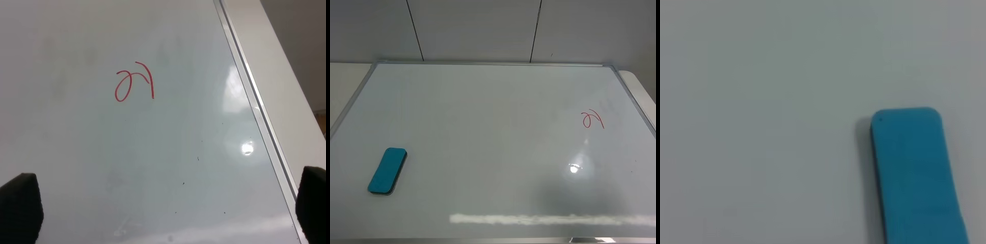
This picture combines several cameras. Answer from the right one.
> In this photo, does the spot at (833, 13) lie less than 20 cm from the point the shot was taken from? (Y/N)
N.
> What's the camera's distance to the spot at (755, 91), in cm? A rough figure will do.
About 39 cm.
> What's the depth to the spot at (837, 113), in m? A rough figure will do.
About 0.39 m.
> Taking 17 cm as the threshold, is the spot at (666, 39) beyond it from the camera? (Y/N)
Y.
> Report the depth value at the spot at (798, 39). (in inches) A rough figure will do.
About 16 in.
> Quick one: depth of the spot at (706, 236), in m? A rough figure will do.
About 0.36 m.
